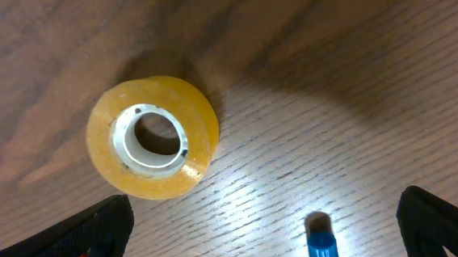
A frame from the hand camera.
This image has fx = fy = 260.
how far is the hand from the tape roll located at (155,176) at the finger tips
[A] 1.0 inches [B] 2.0 inches [C] 1.4 inches
B

